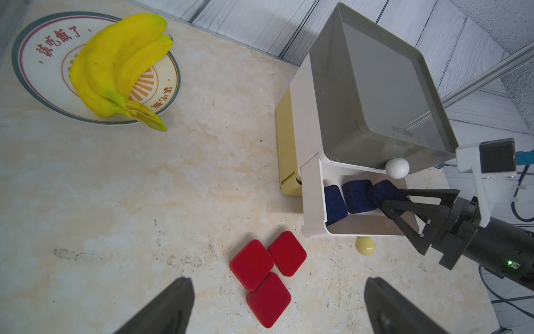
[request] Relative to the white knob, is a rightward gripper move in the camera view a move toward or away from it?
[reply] toward
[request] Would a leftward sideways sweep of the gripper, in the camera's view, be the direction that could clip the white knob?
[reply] no
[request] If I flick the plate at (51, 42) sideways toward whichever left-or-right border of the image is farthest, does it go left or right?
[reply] right
